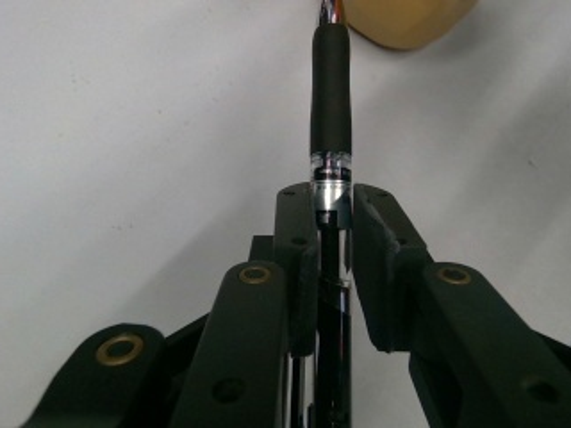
1. From the camera, how far is the spot at pixel column 204, row 54? Answer in metres. Return JSON.
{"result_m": 0.162}
2. Please determine how far apart the spot at pixel column 425, row 47 and the spot at pixel column 204, row 54 are. Answer in metres. Return JSON.
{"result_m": 0.103}
3. Give me the depth of the spot at pixel column 277, row 314. Answer in metres. Return JSON.
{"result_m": 0.061}
4. How far would I have to move to get from the spot at pixel column 277, row 314 to the spot at pixel column 534, row 205 in a straight line? Answer in metres. Return JSON.
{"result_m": 0.149}
5. Depth of the spot at pixel column 473, row 116 from the viewer? Answer in metres. Return JSON.
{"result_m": 0.171}
